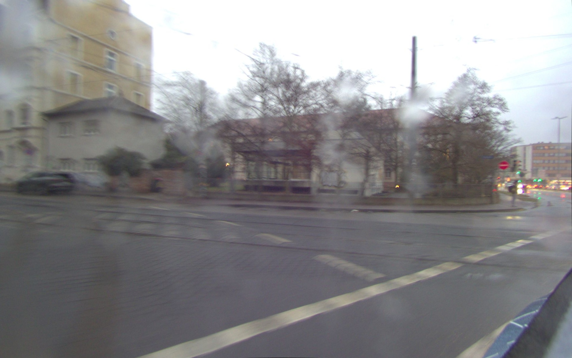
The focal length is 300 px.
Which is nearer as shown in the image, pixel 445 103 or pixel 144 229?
pixel 144 229

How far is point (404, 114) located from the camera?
44.5 m

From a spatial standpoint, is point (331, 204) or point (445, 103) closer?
point (331, 204)

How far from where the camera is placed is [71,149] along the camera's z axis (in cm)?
2565

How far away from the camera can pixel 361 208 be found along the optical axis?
15.4 metres

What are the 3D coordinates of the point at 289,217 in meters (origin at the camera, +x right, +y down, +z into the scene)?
(0.28, 1.55, 11.27)

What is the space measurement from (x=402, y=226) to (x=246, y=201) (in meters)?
9.50

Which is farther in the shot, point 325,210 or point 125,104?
point 125,104

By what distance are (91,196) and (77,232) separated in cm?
1516

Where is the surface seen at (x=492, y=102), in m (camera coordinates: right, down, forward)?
(13.43, -4.50, 18.89)

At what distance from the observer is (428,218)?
11.8 m

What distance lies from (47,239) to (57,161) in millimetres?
24925

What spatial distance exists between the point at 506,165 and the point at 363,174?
1031 centimetres

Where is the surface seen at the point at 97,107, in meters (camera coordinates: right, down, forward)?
(-14.64, -5.18, 23.48)

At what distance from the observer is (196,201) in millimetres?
17965

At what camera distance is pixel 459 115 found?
63.8ft

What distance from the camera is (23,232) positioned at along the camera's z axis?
24.2 feet

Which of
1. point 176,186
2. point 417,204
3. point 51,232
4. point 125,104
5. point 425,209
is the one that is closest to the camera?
point 51,232

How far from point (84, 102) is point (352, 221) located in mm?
28571

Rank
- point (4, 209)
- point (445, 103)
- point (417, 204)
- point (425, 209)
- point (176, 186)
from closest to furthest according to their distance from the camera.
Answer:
point (4, 209)
point (425, 209)
point (417, 204)
point (176, 186)
point (445, 103)

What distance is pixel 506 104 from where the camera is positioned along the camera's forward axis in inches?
713

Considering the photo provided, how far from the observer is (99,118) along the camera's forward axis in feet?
79.2

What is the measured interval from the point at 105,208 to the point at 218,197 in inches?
290
